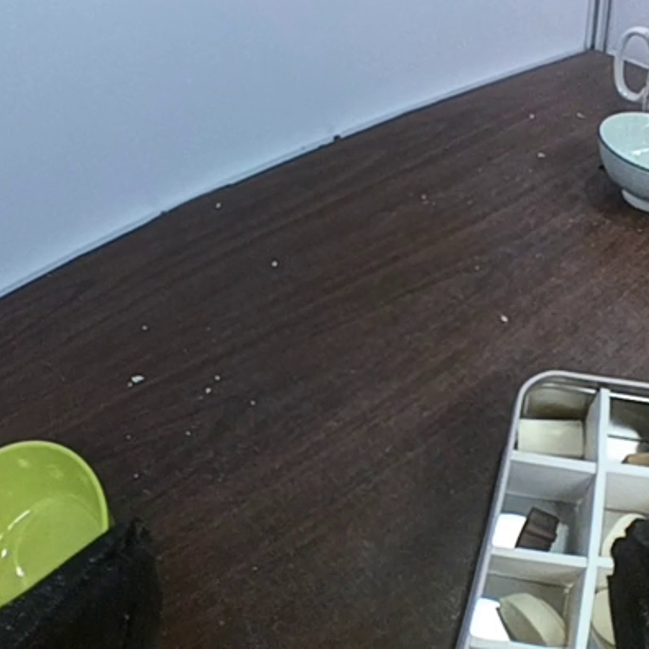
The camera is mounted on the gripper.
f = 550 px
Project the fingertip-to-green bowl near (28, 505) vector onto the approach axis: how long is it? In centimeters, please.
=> 10.9
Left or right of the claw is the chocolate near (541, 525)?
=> right
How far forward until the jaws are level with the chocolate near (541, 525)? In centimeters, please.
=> 9.9
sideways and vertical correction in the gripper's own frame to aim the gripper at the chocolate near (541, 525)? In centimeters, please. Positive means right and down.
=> 7.3, 11.5
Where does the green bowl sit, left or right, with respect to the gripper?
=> left
